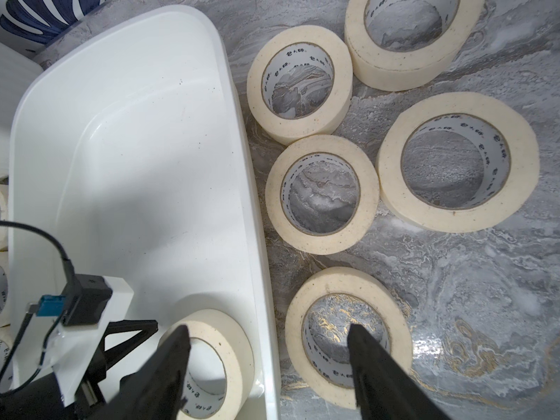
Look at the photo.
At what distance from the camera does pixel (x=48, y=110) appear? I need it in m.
0.330 m
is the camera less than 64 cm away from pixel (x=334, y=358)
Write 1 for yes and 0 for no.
1
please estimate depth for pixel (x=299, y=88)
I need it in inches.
11.4 in
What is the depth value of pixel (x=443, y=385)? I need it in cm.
23.5 cm
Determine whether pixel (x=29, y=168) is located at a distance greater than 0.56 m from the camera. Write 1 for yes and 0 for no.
0
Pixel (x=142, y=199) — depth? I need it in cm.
34.0 cm
